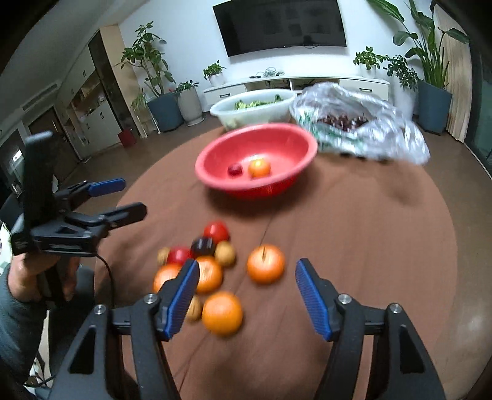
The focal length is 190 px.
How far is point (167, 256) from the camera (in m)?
0.215
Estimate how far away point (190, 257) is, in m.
0.202
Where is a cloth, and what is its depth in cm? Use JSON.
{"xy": [373, 227], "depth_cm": 19.8}
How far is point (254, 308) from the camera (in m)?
0.172
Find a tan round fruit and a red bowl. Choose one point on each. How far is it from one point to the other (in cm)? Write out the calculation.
Tan round fruit: at (224, 254), depth: about 20.2 cm
Red bowl: at (289, 147), depth: about 31.8 cm
Difference across the image: about 19.1 cm
Depth difference = 31.8 - 20.2 = 11.6 cm
Total distance = sqrt(difference across the image^2 + depth difference^2) = sqrt(19.1^2 + 11.6^2) = 22.3 cm
